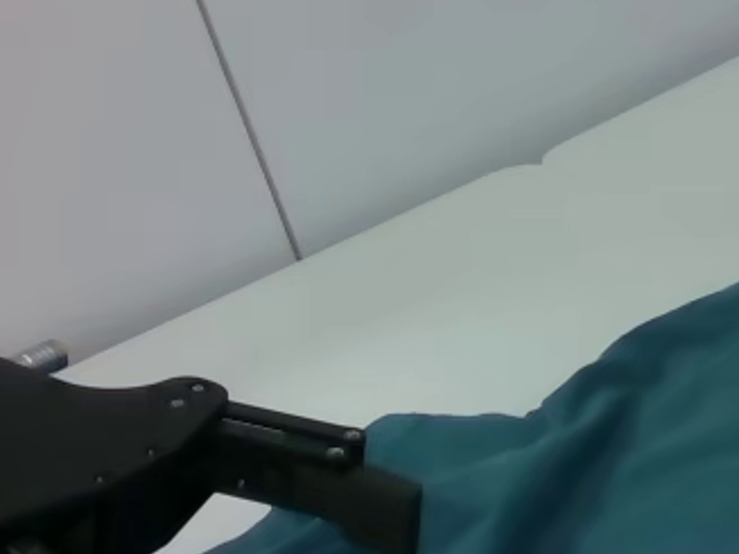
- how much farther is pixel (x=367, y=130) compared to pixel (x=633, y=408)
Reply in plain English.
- Along the optical axis, pixel (x=367, y=130) is offset behind pixel (x=633, y=408) by 0.330 m.
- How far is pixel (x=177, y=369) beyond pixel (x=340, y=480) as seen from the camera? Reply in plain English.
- Pixel (x=177, y=369) sits deeper in the scene than pixel (x=340, y=480), by 0.337 m.
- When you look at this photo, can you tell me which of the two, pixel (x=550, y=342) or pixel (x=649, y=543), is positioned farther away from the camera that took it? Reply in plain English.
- Of pixel (x=550, y=342) and pixel (x=649, y=543), the one farther from the camera is pixel (x=550, y=342).
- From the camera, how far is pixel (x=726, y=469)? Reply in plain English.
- Judging by eye, pixel (x=726, y=469) is 0.460 m from the camera.
